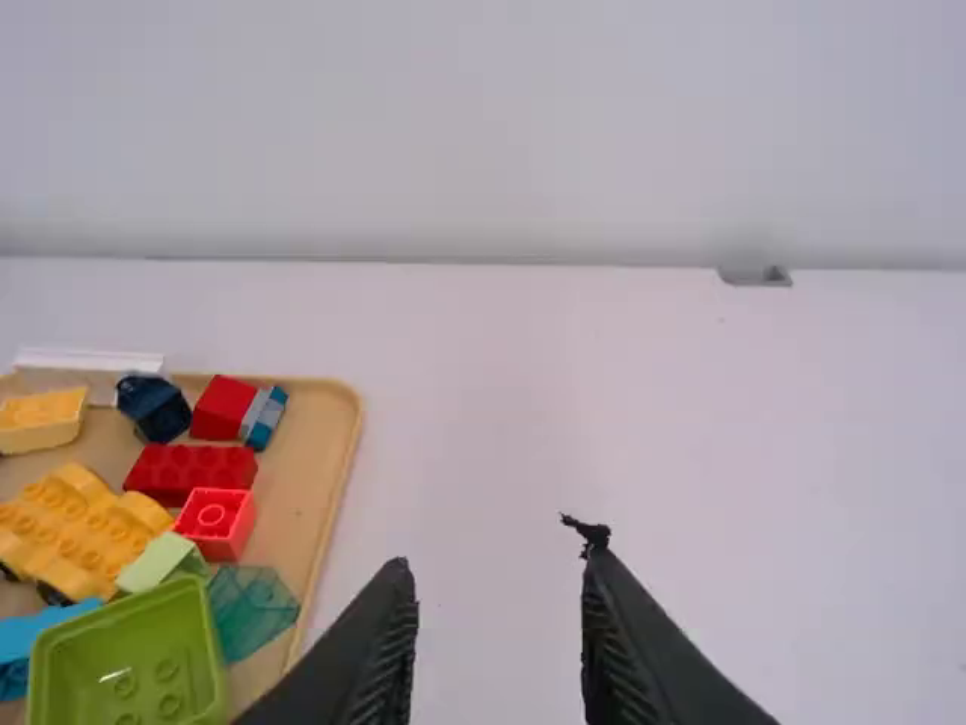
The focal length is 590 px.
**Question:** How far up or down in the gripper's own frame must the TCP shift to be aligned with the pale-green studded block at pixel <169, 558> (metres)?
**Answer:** It's 0.132 metres down.

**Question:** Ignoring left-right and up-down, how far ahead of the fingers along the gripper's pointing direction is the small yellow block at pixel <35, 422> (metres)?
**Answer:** It's 0.239 metres.

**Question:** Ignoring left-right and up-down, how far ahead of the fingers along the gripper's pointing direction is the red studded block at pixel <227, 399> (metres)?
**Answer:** It's 0.256 metres.

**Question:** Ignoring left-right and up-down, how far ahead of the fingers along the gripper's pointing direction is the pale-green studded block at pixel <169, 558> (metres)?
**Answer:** It's 0.141 metres.

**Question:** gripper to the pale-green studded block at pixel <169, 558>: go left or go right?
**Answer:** The answer is left.

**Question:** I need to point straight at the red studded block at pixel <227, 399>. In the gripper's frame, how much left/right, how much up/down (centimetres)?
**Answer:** Move the gripper 17.1 centimetres left and 10.9 centimetres down.

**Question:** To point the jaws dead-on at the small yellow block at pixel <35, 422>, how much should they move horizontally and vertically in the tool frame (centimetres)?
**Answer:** You'd move 28.5 centimetres left and 11.6 centimetres down.

